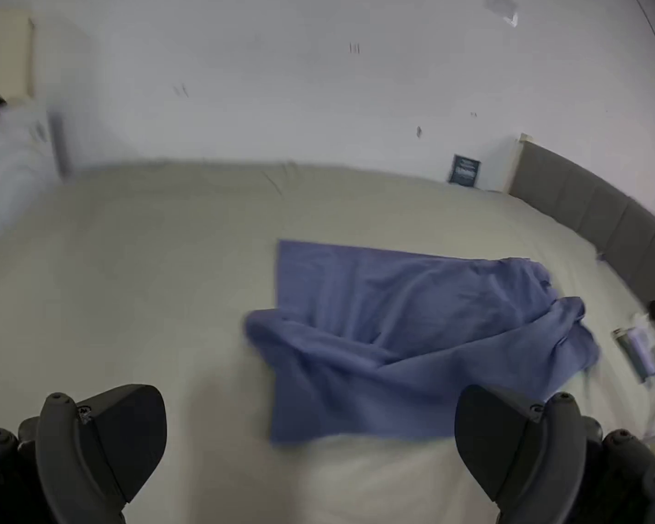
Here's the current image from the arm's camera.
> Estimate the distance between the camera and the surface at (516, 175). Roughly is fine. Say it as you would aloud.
One hundred nine centimetres.
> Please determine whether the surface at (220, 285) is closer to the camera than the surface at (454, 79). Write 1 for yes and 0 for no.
1
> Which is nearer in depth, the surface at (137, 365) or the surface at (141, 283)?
The surface at (137, 365).
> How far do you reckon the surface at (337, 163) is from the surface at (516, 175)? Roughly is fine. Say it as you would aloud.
Ninety-four centimetres.
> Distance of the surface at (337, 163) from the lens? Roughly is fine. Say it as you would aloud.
One hundred five centimetres.
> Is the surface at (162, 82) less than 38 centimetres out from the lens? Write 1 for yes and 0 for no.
0
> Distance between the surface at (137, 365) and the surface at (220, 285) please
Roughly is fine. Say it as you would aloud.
Sixteen centimetres.
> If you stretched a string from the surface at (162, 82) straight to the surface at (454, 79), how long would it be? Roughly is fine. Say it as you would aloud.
One hundred twenty-two centimetres.
